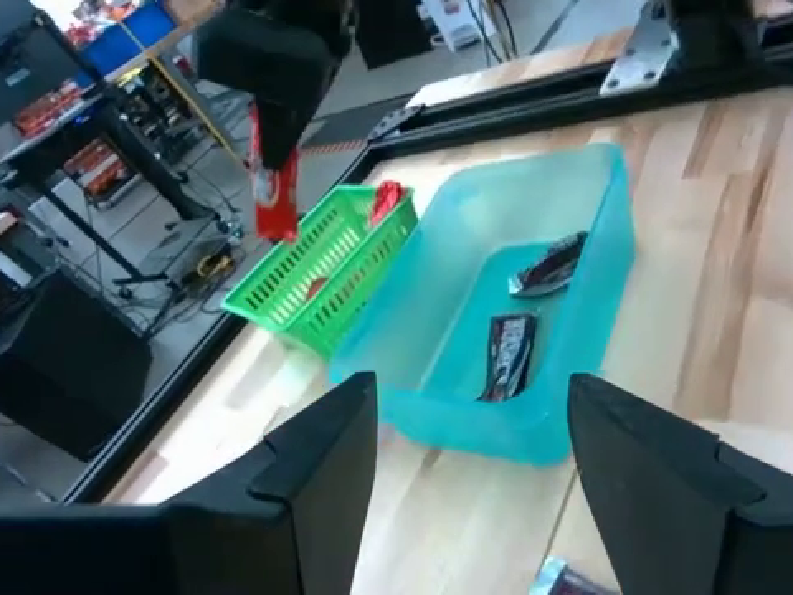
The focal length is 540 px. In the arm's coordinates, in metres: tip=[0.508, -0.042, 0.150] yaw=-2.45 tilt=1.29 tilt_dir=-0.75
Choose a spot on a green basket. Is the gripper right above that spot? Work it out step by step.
Green basket: pixel (294, 263)
Where the gripper would land: below the image
Offset right in the image ≈ -0.187 m
Offset up in the image ≈ 0.316 m
Image right, in the arm's axes = (cos(yaw), sin(yaw)) = (cos(-2.45), sin(-2.45)) = (-0.770, -0.638)
Image up, in the arm's axes = (-sin(yaw), cos(yaw)) = (0.638, -0.770)
Move = offset right · image right + offset up · image up = -0.187 · (-0.770, -0.638) + 0.316 · (0.638, -0.770) = (0.346, -0.124) m
New position = tip + move = (0.508, -0.042) + (0.346, -0.124) = (0.854, -0.166) m
Distance to move = √(0.346² + (-0.124)²) = 0.368 m
Lined up (within 0.02 m)? 0.368 ≥ 0.02, so no
